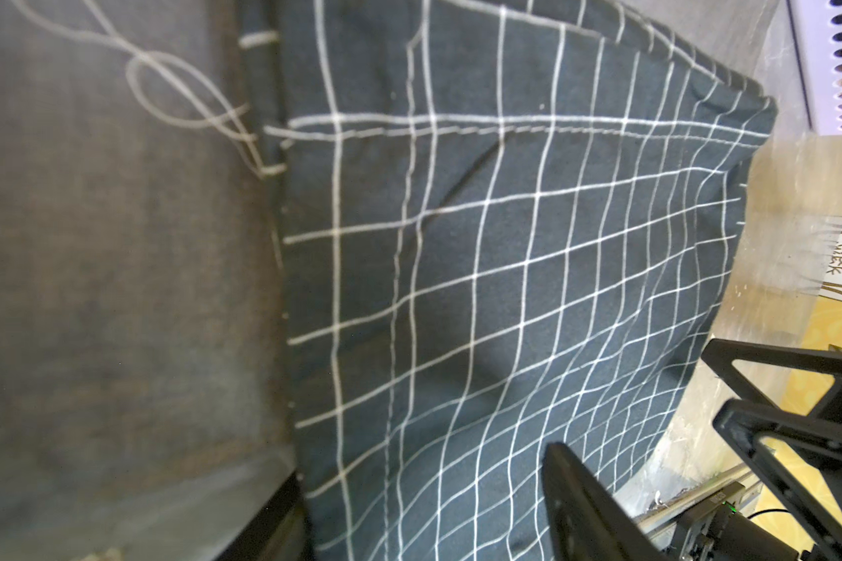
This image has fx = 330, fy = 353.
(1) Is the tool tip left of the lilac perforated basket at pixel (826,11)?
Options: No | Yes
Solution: Yes
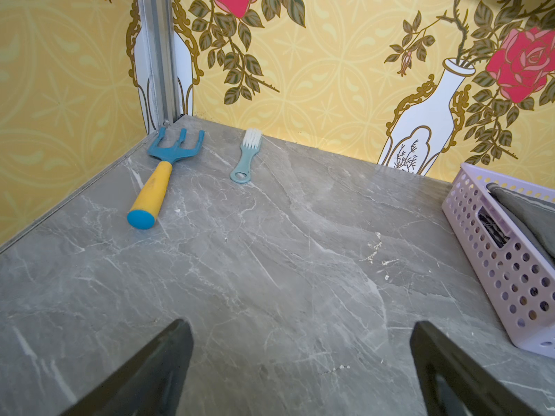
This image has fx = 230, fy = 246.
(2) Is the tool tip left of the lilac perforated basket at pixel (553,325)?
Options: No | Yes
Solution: Yes
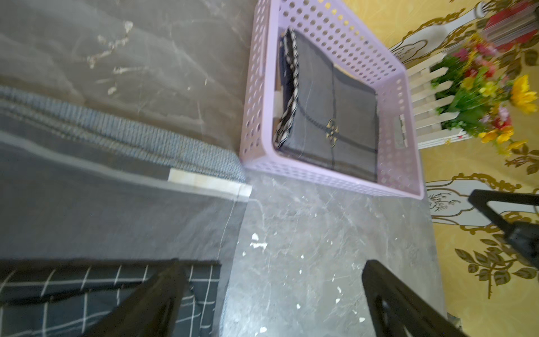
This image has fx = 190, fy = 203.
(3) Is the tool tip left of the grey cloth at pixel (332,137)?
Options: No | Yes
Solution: Yes
